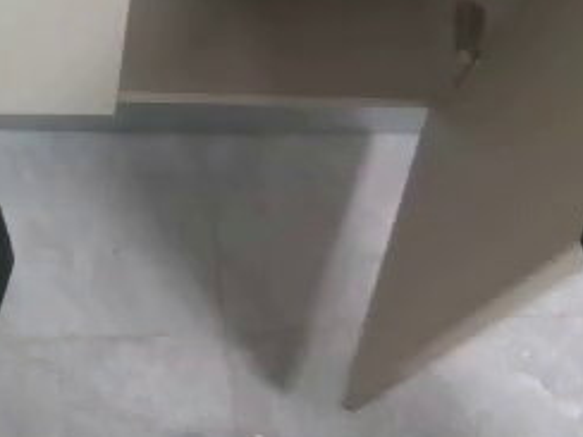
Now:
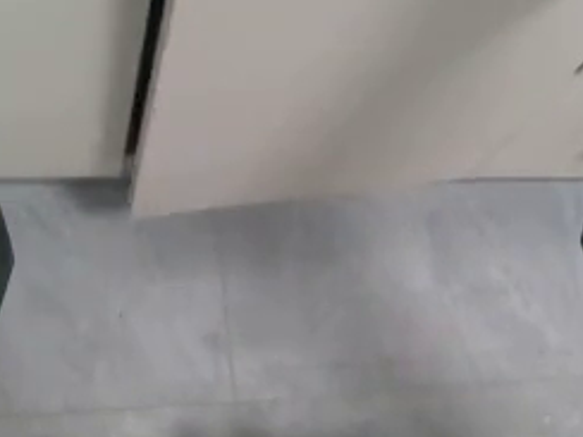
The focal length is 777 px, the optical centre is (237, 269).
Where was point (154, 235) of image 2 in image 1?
[148, 177]
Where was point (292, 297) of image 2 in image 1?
[280, 236]
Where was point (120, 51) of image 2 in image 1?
out of view
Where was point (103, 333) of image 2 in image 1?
[100, 267]
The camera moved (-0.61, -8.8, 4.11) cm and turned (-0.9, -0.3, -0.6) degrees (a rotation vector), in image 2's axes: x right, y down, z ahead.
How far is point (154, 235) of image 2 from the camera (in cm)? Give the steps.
Same point in image 1: (148, 177)
Lens distortion: small
Corrected for the turn = (148, 177) rotated by (0.9, 0.3, 0.6) degrees = (153, 164)
Parallax in y = 164 - 235 = -71 px
Pixels from centre = 164 - 269 = -105 px
Depth = (focal length * move down - pixels from centre * move ahead) / parallax = (777 * (-8.8) - (-105) * 4.11) / (-71) = (-6837.6 - (-431.55)) / (-71) = -6406.05 / (-71) = 90.2 cm
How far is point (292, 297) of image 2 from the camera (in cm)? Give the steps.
Same point in image 1: (280, 236)
Lens distortion: small
Corrected for the turn = (280, 236) rotated by (0.9, 0.3, 0.6) degrees = (285, 224)
Parallax in y = 224 - 297 = -73 px
Pixels from centre = 224 - 269 = -45 px
Depth = (focal length * move down - pixels from centre * move ahead) / parallax = (777 * (-8.8) - (-45) * 4.11) / (-73) = (-6837.6 - (-184.95)) / (-73) = -6652.65 / (-73) = 91.1 cm
